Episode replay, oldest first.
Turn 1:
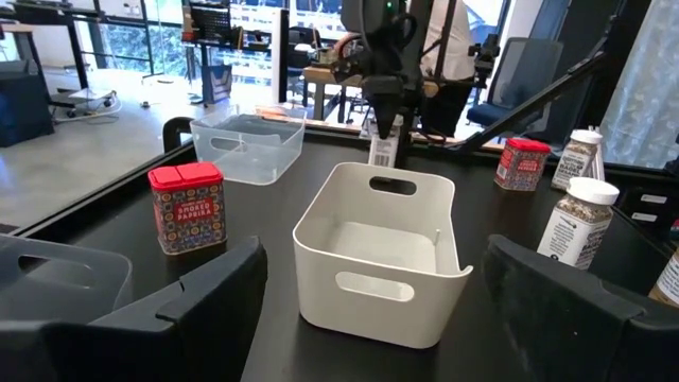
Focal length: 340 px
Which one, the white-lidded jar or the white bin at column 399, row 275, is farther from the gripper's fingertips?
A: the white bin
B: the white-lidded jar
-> B: the white-lidded jar
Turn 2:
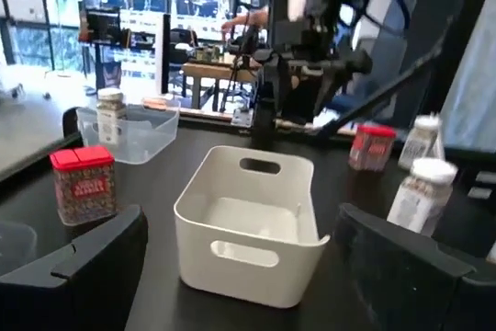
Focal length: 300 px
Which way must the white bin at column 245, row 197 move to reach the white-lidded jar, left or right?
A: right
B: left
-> A: right
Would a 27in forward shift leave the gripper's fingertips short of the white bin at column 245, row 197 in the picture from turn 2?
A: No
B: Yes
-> A: No
